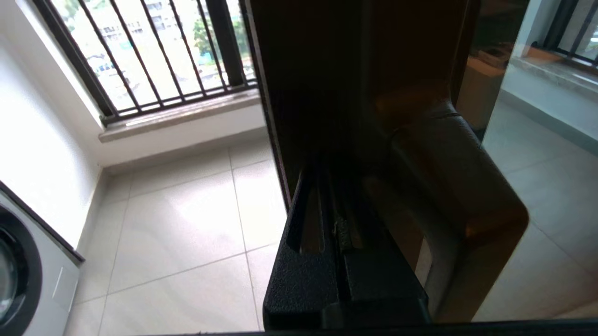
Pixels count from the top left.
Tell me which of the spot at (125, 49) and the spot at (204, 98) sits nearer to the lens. The spot at (125, 49) is closer.
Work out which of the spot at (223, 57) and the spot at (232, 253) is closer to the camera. That's the spot at (232, 253).
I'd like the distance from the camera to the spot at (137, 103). About 6.4 feet from the camera.
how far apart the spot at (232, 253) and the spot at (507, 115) ~6.3 feet
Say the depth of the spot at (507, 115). Its depth is about 6.4 feet.
